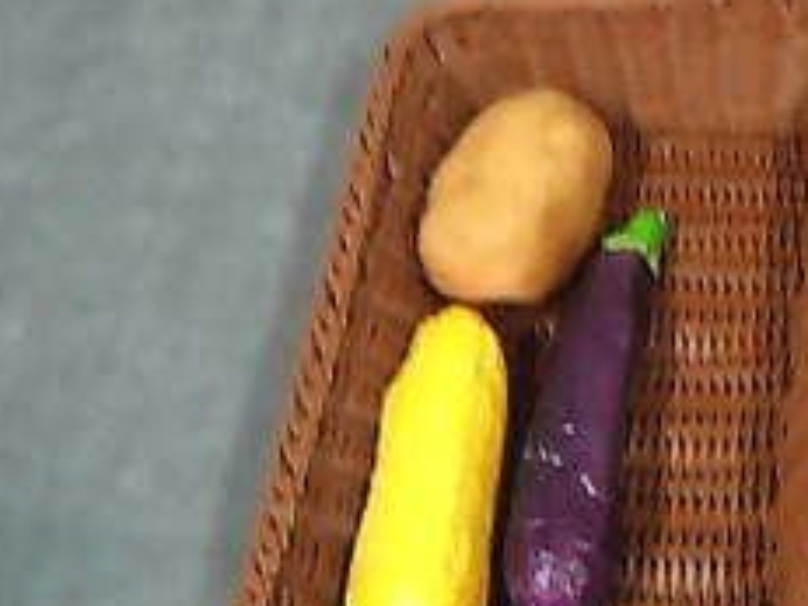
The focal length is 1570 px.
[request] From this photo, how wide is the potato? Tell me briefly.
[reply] Close to 60 millimeters.
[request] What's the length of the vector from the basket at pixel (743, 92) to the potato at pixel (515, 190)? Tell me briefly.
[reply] Somewhere around 109 millimeters.
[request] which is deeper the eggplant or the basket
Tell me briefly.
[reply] I'd go with the basket.
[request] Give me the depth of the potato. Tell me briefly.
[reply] Roughly 539 millimeters.
